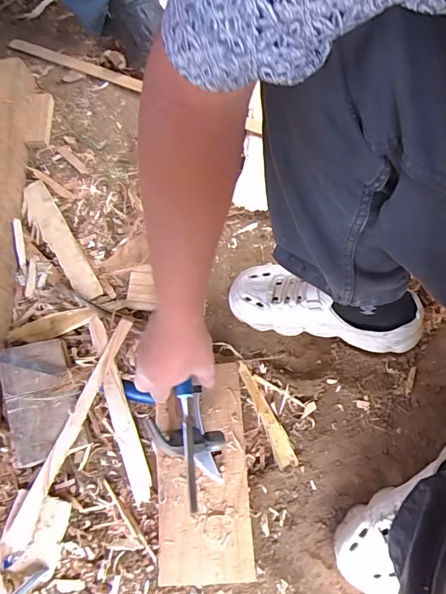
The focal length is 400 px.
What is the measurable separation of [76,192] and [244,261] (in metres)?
0.349

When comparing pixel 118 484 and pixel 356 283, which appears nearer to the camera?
pixel 356 283

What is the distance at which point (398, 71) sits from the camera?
237mm

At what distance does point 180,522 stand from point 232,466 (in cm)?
9.3

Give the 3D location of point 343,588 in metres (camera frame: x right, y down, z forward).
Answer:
(0.159, 0.385, 0.529)

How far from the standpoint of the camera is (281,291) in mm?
600

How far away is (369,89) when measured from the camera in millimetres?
253

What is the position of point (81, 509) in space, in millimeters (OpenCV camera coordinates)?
(-200, 302, 570)

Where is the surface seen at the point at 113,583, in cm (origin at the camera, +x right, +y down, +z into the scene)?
(-14.4, 37.8, 53.0)

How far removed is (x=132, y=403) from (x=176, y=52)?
0.498 m

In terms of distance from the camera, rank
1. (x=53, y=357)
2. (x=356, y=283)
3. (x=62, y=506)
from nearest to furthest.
1. (x=356, y=283)
2. (x=62, y=506)
3. (x=53, y=357)

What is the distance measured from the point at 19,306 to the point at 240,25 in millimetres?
614

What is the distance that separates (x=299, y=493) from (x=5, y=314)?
0.538 metres

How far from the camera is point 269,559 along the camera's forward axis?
54.1 centimetres

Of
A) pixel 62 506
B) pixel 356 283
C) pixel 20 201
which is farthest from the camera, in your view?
pixel 20 201

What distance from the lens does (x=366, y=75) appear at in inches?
9.72

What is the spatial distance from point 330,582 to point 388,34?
61.3cm

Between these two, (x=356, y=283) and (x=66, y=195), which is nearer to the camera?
(x=356, y=283)

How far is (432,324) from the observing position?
2.039 feet

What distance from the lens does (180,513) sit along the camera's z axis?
20.20 inches

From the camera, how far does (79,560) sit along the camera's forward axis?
539 mm

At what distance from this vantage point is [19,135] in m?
0.783

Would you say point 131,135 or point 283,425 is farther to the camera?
point 131,135
